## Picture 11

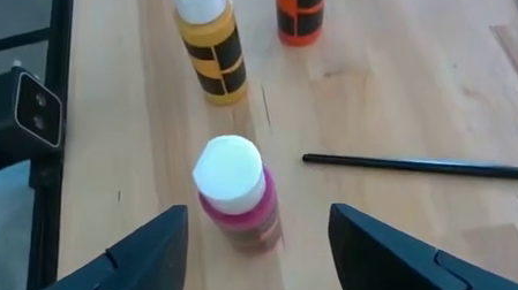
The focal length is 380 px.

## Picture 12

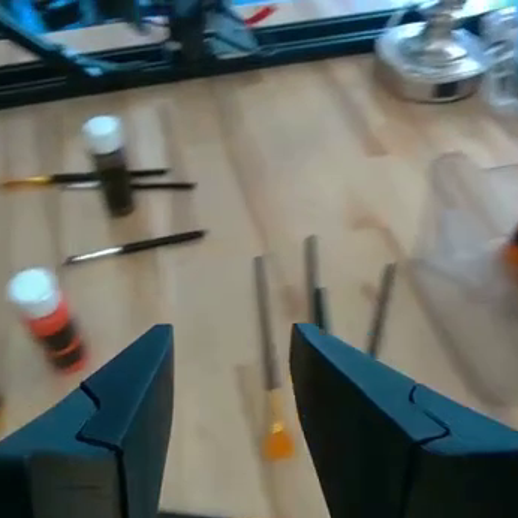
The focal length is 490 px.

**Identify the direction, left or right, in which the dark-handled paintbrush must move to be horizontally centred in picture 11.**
left

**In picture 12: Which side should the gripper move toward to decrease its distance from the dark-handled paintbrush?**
left

